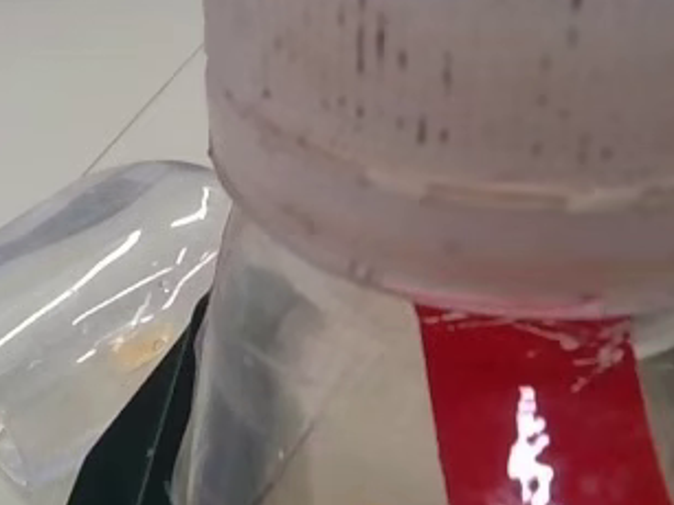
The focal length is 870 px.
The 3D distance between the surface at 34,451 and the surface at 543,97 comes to one hundred ninety-four millimetres.
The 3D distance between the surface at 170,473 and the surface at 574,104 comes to forty-one millimetres.
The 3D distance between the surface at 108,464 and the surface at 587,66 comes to forty-seven millimetres.
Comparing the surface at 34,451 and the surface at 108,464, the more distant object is the surface at 34,451.
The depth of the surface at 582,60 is fifty-eight millimetres.
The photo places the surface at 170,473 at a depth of sixty-eight millimetres.
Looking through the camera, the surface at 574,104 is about fifty-nine millimetres away.
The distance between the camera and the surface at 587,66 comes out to fifty-nine millimetres.
